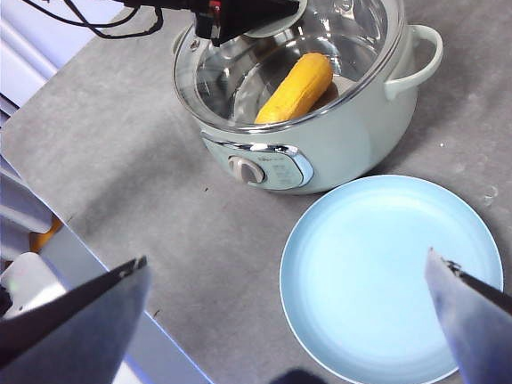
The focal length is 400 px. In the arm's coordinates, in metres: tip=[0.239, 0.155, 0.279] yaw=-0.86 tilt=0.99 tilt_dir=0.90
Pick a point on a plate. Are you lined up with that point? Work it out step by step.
Plate: at (392, 280)
Spot straight below the gripper: (370, 383)
Gap right in the image ≈ 0.028 m
Gap up in the image ≈ 0.089 m
Image right, in the arm's axes = (cos(yaw), sin(yaw)) = (cos(-0.86), sin(-0.86)) = (0.652, -0.758)
Image up, in the arm's axes = (-sin(yaw), cos(yaw)) = (0.758, 0.652)
Move = gap right × image right + gap up × image up = 0.028 × (0.652, -0.758) + 0.089 × (0.758, 0.652) = (0.086, 0.037) m
Target = tip + move = (0.239, 0.155) + (0.086, 0.037) = (0.325, 0.192) m
Length of the move = √(0.086² + 0.037²) = 0.094 m
Lined up (within 0.02 m)? 0.094 ≥ 0.02, so no
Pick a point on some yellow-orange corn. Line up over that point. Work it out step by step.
Yellow-orange corn: at (296, 88)
Spot straight below the gripper: (370, 383)
Gap right in the image ≈ -0.044 m
Gap up in the image ≈ 0.279 m
Image right, in the arm's axes = (cos(yaw), sin(yaw)) = (cos(-0.86), sin(-0.86)) = (0.652, -0.758)
Image up, in the arm's axes = (-sin(yaw), cos(yaw)) = (0.758, 0.652)
Move = gap right × image right + gap up × image up = -0.044 × (0.652, -0.758) + 0.279 × (0.758, 0.652) = (0.183, 0.215) m
Target = tip + move = (0.239, 0.155) + (0.183, 0.215) = (0.422, 0.370) m
Length of the move = √(0.183² + 0.215²) = 0.282 m
Lined up to begin with (within 0.02 m)? 0.282 ≥ 0.02, so no
